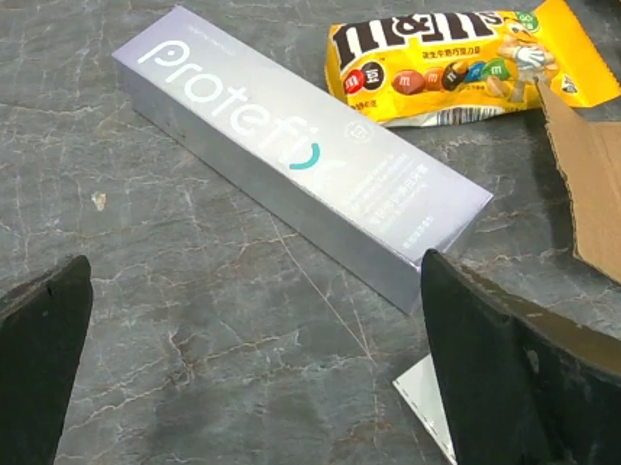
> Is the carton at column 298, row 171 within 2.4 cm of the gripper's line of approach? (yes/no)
no
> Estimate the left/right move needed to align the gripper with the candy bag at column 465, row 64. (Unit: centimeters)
right by 9.3 cm
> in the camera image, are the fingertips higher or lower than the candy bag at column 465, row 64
lower
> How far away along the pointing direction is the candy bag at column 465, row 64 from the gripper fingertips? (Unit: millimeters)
127 mm
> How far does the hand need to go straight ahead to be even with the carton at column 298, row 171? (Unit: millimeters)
65 mm
